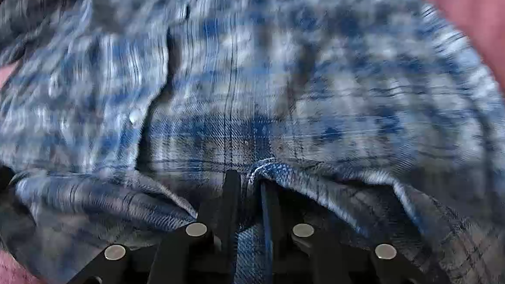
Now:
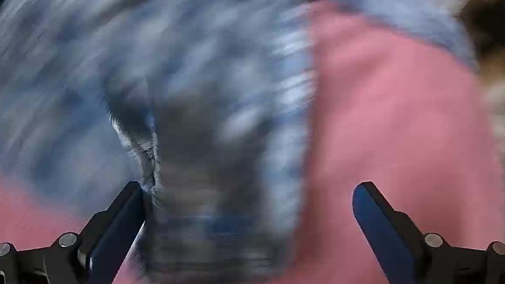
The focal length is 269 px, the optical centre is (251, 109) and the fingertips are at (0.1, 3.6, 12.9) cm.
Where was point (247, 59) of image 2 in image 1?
[429, 70]
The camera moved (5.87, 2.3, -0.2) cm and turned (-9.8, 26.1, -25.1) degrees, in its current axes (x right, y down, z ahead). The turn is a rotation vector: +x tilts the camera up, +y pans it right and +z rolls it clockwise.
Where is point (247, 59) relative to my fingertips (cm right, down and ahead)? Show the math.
Match in image 1: (429, 70)
Lens distortion: too large to triangulate
Depth by eye ≈ 21.6 cm
Right of the camera = (x − centre x) × depth / focal length = (247 − 251) × 21.6 / 269 = -0.3 cm
Down from the camera = (y − centre y) × depth / focal length = (59 − 109) × 21.6 / 269 = -4.0 cm
Offset = (right, down, depth) − fingertips = (-0.3, -4.0, 21.6) − (0.1, 3.6, 12.9) = (-0.4, -7.6, 8.7) cm
Would closing now pinch that exact spot? no
